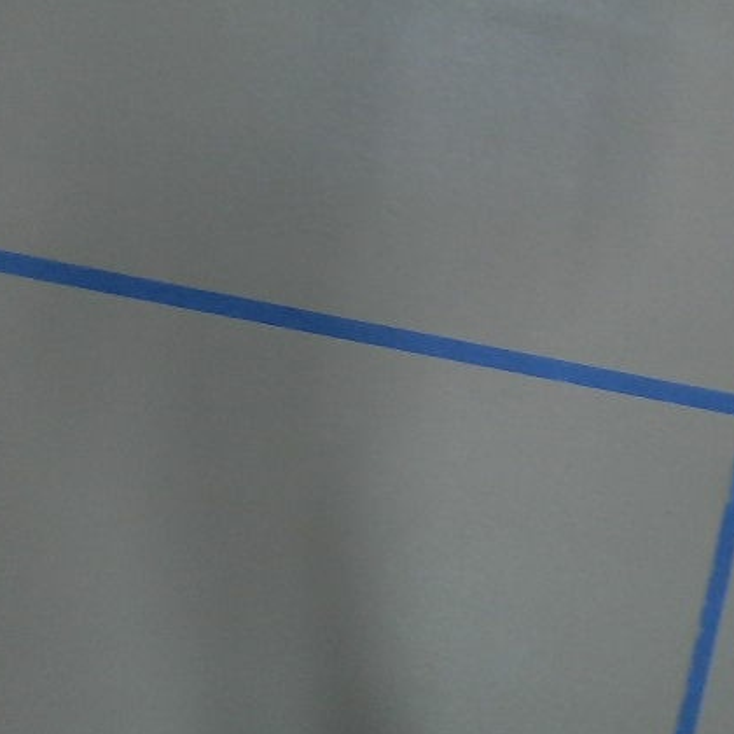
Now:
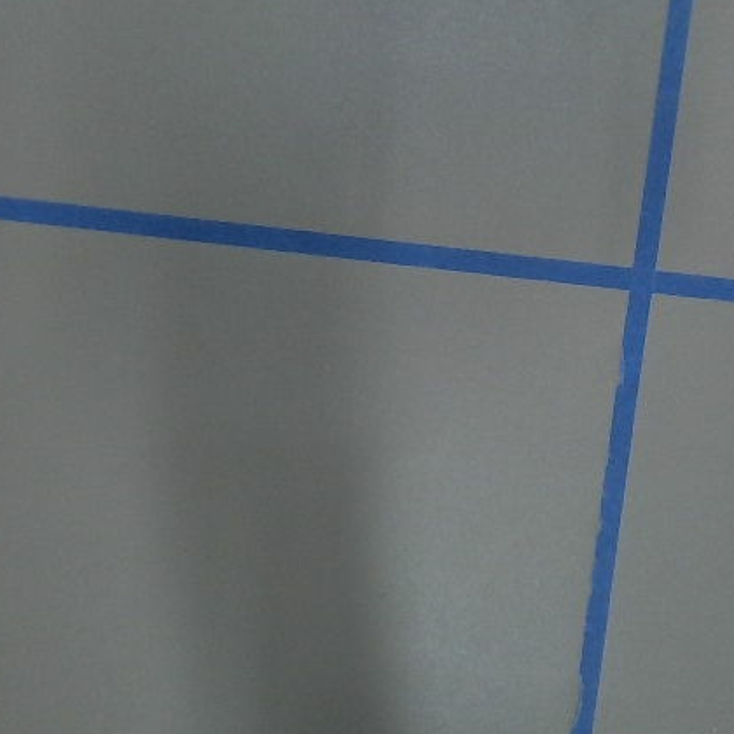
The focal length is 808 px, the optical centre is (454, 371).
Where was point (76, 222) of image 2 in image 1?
[238, 313]
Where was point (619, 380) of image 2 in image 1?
[729, 497]
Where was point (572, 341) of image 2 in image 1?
[689, 459]
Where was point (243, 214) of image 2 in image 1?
[397, 318]
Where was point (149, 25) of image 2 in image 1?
[327, 137]
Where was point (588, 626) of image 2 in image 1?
[681, 726]
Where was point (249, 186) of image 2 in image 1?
[405, 292]
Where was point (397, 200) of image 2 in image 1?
[541, 316]
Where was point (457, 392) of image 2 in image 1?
[579, 498]
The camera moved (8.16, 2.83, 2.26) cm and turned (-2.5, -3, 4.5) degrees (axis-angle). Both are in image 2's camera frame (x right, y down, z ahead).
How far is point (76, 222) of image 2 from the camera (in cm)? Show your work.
Match in image 1: (238, 313)
Lens distortion: small
Without the rotation = (238, 313) rotated by (2.5, 3, -4.5) degrees = (277, 294)
Disparity in x = 277 - 76 = 201 px
Pixels from centre = 277 - 454 = -177 px
Depth = (focal length · move right - pixels from centre · move ahead) / disparity = (808 · 8.16 - (-177) · 2.26) / 201 = (6593.28 - (-400.02)) / 201 = 6993.3 / 201 = 34.8 cm
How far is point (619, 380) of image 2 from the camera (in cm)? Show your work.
Match in image 1: (729, 497)
Lens distortion: small
Without the rotation = (729, 497) rotated by (2.5, 3, -4.5) degrees = (783, 439)
Disparity in x = 783 - 619 = 164 px
Pixels from centre = 783 - 454 = 329 px
Depth = (focal length · move right - pixels from centre · move ahead) / disparity = (808 · 8.16 - 329 · 2.26) / 164 = (6593.28 - 743.54) / 164 = 5849.74 / 164 = 35.7 cm
